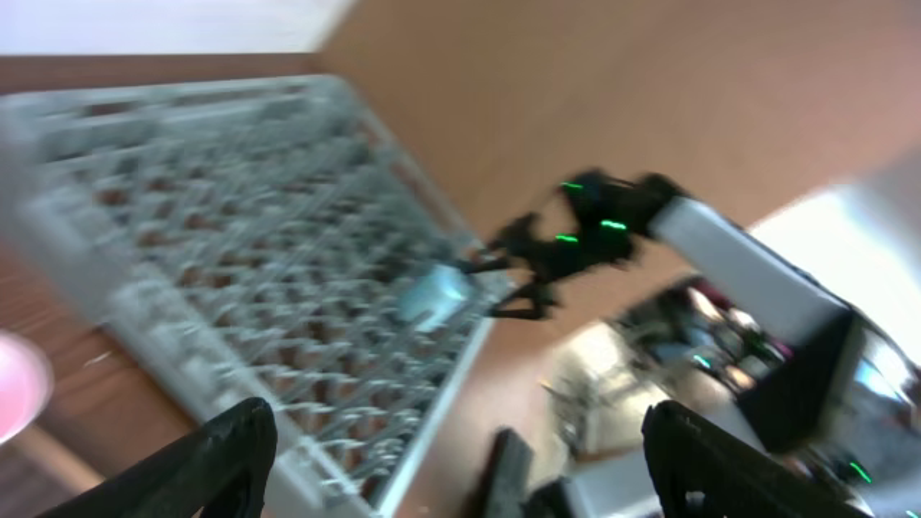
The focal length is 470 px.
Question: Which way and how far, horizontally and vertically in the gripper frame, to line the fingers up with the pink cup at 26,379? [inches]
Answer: 10.6 to the left, 4.7 down

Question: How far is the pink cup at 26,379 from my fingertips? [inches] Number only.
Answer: 13.0

